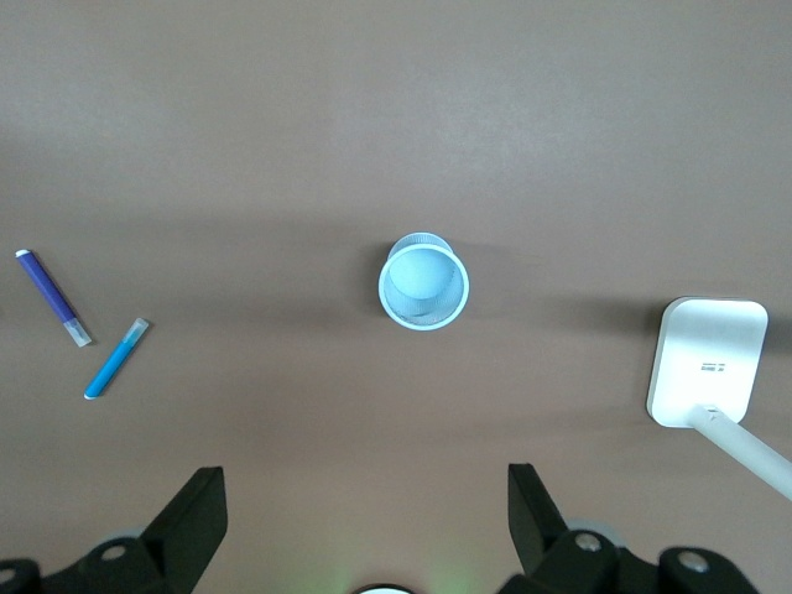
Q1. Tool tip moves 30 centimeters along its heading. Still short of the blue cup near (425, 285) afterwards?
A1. yep

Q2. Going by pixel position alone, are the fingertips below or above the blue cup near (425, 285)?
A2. below

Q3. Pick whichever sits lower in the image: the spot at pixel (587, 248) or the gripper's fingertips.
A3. the gripper's fingertips

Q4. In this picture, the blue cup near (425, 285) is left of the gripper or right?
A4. right

